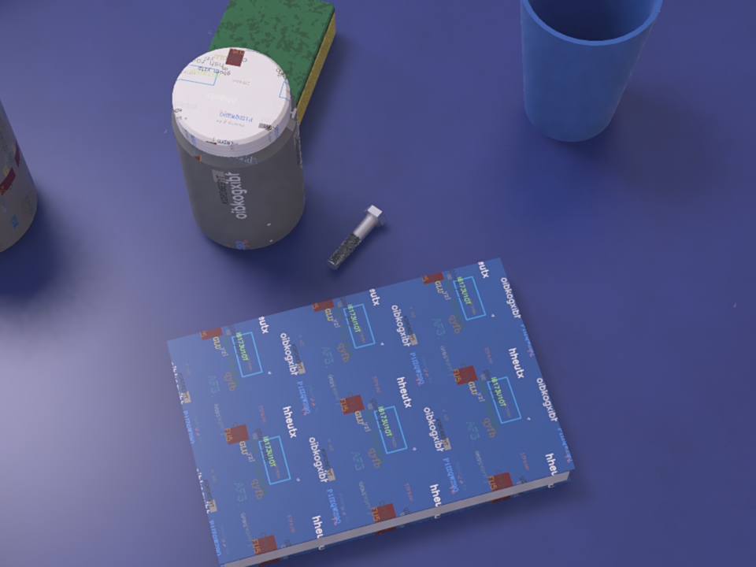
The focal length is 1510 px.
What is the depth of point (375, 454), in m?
0.806
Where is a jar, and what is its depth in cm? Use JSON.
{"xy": [239, 147], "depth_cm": 78.7}
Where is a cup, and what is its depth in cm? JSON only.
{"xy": [578, 69], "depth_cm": 83.7}
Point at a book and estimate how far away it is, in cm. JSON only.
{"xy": [366, 414], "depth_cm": 81.7}
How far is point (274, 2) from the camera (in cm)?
93.3
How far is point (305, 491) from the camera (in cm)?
79.7
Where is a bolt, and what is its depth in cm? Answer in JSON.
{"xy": [357, 235], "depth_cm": 87.9}
